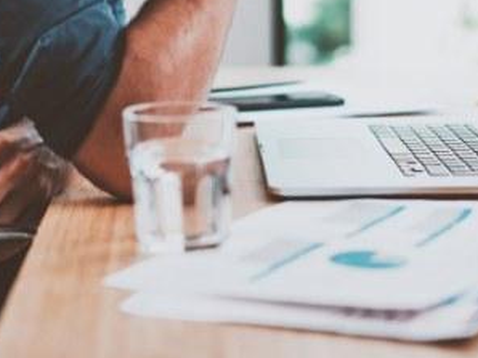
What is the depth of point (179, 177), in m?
0.859
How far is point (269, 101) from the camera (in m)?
1.608
